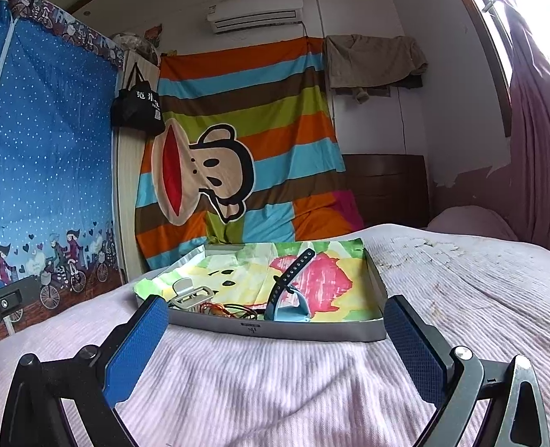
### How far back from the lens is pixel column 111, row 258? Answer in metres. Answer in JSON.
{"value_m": 1.09}

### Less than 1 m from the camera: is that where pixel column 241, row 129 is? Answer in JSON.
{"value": false}

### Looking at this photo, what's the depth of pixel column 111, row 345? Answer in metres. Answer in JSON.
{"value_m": 0.07}

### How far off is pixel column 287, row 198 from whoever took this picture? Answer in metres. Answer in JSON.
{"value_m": 1.46}

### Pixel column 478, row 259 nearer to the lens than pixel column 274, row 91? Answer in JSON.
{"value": true}

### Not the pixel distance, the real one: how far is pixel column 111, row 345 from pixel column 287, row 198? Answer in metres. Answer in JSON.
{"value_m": 1.41}

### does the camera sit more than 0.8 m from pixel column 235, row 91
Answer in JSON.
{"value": true}

